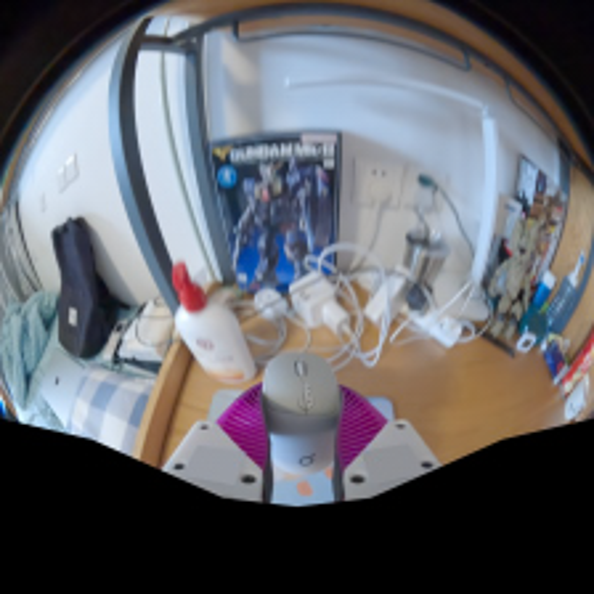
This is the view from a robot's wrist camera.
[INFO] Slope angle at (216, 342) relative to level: 89°
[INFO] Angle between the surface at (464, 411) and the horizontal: 0°
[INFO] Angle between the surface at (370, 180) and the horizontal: 80°
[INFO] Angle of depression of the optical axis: 43°
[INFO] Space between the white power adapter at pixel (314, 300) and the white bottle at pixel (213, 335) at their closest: 11.6 centimetres
